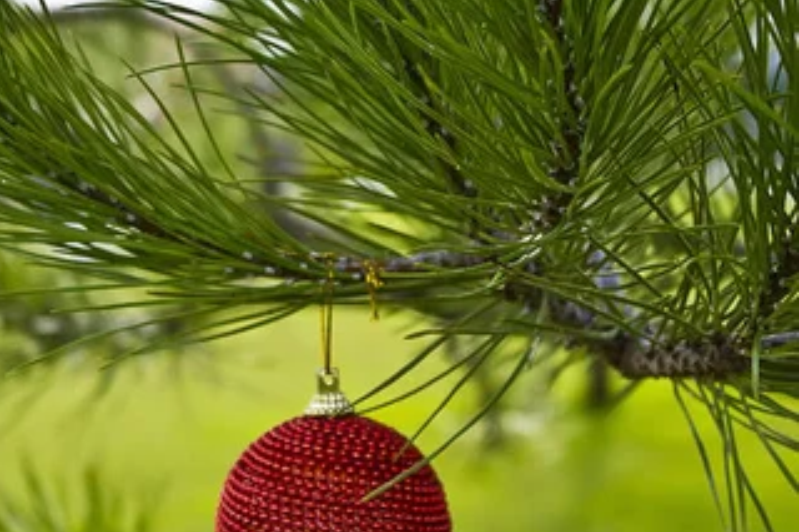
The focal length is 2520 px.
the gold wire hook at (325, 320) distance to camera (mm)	755
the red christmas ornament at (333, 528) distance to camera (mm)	724
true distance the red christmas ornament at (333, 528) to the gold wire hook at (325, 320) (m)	0.07
